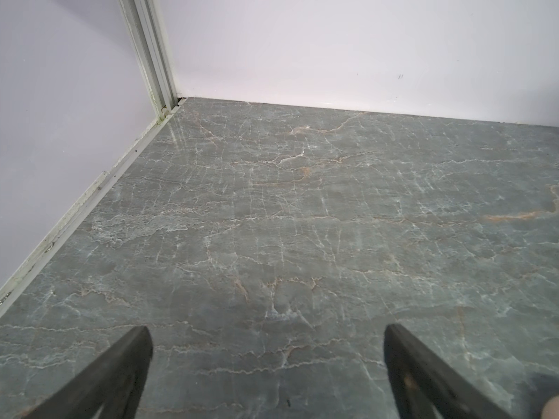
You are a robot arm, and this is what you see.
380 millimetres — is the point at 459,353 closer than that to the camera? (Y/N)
Y.
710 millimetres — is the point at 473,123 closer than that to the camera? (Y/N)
Y.
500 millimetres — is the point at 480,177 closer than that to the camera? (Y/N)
Y.
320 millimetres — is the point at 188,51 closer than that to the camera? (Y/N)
N.
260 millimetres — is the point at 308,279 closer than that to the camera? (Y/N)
Y.
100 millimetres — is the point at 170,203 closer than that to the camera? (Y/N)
N.
